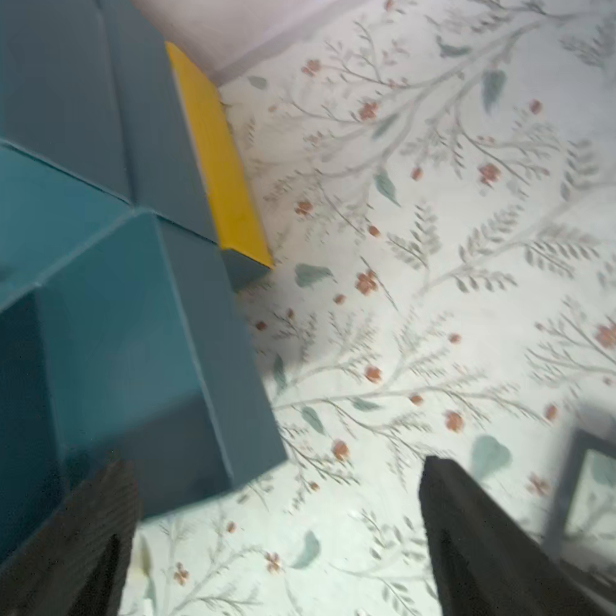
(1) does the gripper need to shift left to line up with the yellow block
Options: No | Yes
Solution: Yes
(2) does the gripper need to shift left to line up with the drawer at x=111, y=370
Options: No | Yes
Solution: Yes
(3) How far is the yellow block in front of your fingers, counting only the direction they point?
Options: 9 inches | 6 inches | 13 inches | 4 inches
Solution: 9 inches
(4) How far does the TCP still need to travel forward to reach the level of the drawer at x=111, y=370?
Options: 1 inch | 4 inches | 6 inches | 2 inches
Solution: 6 inches
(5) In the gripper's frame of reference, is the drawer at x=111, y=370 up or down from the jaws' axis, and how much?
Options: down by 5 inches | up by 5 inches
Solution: down by 5 inches
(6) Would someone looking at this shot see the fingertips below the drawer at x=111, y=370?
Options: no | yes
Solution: yes
